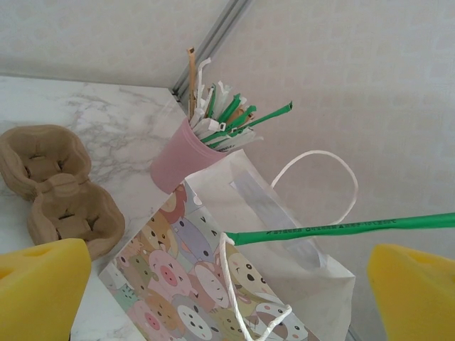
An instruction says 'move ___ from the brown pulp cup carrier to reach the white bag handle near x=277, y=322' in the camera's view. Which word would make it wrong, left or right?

left

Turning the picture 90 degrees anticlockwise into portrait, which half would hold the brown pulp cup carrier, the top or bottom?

bottom

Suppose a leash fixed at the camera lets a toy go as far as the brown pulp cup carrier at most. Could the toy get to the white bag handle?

yes

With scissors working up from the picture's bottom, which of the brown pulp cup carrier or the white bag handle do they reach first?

the white bag handle

